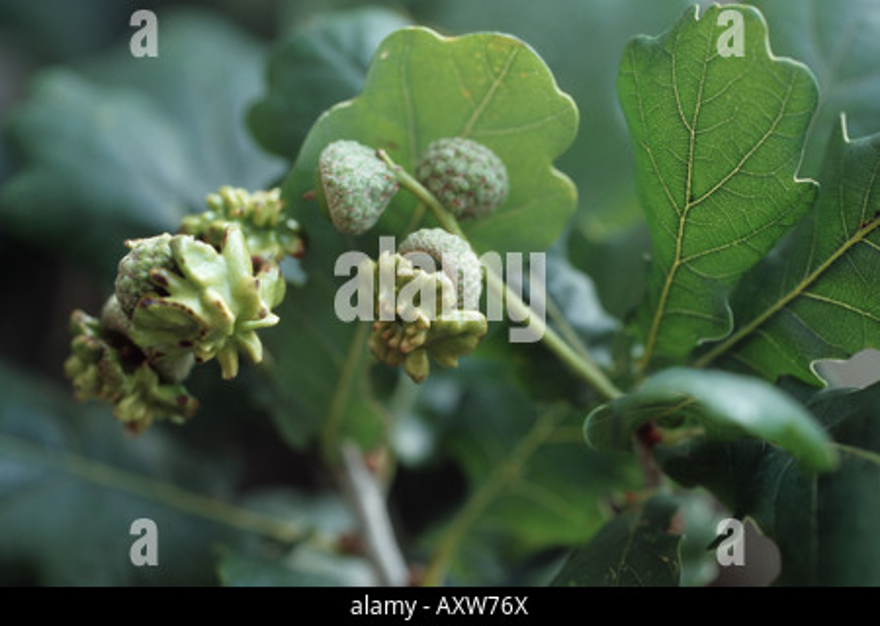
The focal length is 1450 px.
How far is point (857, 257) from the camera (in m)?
0.211
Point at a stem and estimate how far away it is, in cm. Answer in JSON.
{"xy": [509, 296], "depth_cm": 21.5}
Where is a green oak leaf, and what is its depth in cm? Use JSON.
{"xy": [472, 110], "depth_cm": 22.1}
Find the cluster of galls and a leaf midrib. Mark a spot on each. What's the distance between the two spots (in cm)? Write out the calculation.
Cluster of galls: at (184, 308), depth ≈ 19.3 cm
Leaf midrib: at (689, 188), depth ≈ 21.2 cm
Gap in the image plane ≈ 7.3 cm
Depth gap = 21.2 - 19.3 = 1.9 cm
Distance = sqrt(gap in the image plane^2 + depth gap^2) = sqrt(7.3^2 + 1.9^2) = 7.5 cm
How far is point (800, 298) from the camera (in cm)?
22.0
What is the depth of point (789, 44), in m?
0.262
